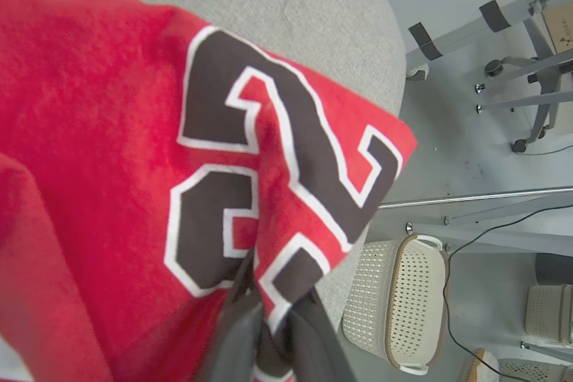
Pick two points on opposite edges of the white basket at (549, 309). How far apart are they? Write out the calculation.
Real size ≈ 34.3 cm
Edges: (547, 340), (552, 285)
Apparent size = √((552 - 547)² + (340 - 285)²) = 55 px
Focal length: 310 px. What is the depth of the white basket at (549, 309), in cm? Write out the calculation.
Distance = focal length × real size / apparent size = 310 × 34.3 / 55 = 193.3 cm
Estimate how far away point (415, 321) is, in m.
0.78
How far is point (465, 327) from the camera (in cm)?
150.4
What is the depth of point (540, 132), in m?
2.24
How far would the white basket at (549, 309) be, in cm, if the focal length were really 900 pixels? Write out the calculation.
Distance = focal length × real size / apparent size = 900 × 34.3 / 55 = 561.3 cm
